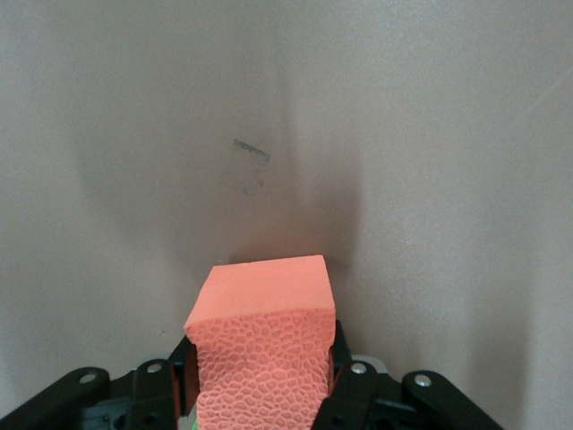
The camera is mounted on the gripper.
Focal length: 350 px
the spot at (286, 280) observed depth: 15.6 cm
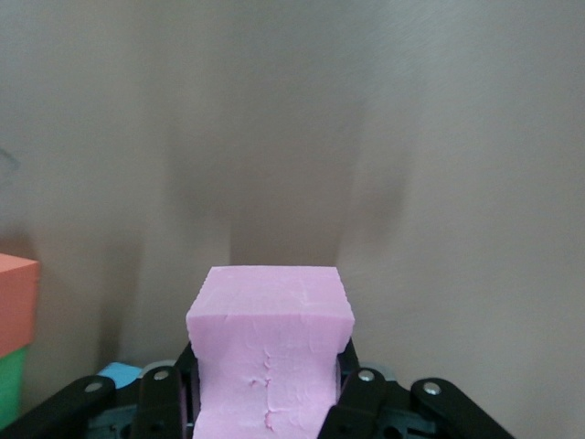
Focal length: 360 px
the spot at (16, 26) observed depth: 22.7 cm
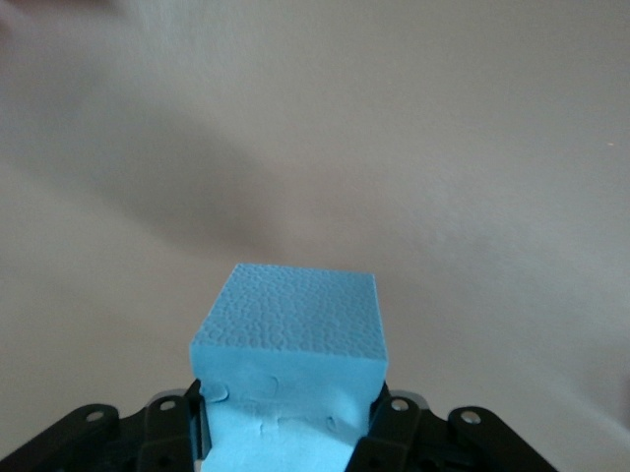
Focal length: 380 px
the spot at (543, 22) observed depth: 24.4 cm
